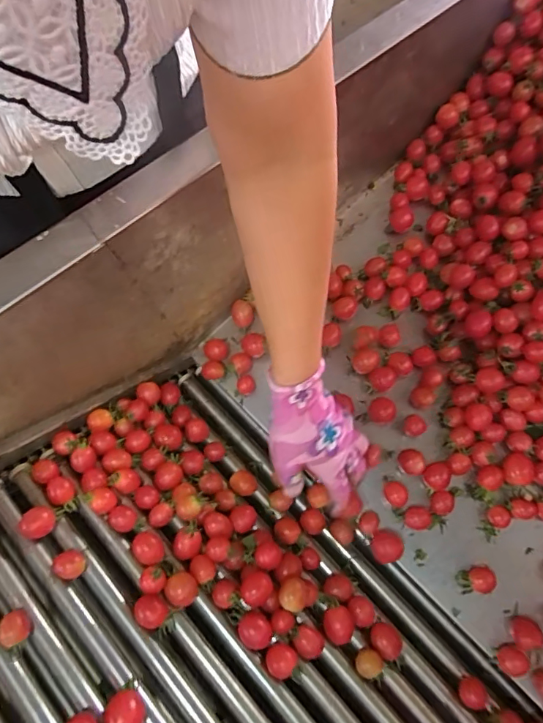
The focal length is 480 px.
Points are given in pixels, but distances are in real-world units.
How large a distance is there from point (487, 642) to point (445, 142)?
61.5 cm

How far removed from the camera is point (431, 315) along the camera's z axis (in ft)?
1.938

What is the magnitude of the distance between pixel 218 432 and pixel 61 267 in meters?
0.286

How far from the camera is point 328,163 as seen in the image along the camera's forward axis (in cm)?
32.4

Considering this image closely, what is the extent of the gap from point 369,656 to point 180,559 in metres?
0.209

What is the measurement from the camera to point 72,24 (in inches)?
7.66

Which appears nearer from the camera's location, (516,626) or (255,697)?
(255,697)

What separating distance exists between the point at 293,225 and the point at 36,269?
0.674 ft

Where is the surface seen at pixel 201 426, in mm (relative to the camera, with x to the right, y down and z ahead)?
(-83, 78, 566)

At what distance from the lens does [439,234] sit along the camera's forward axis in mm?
617

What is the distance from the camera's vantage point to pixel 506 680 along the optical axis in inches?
19.29

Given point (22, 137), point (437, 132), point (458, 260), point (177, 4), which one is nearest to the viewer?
point (177, 4)

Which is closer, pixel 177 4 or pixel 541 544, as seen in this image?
pixel 177 4

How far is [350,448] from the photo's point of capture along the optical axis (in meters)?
0.463

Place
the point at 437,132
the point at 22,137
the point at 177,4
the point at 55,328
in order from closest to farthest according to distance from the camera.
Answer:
the point at 177,4 < the point at 22,137 < the point at 55,328 < the point at 437,132

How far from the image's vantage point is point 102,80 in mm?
221

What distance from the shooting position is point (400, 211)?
63.5 centimetres

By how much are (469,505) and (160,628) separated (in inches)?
13.77

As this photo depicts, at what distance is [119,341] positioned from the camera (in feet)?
1.639

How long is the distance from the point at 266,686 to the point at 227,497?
182 mm

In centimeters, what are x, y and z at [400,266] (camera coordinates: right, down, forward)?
(16.3, -11.9, 61.0)

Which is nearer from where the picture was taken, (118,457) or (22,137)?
(22,137)

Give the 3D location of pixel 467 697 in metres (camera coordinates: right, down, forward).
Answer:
(0.192, 0.330, 0.456)
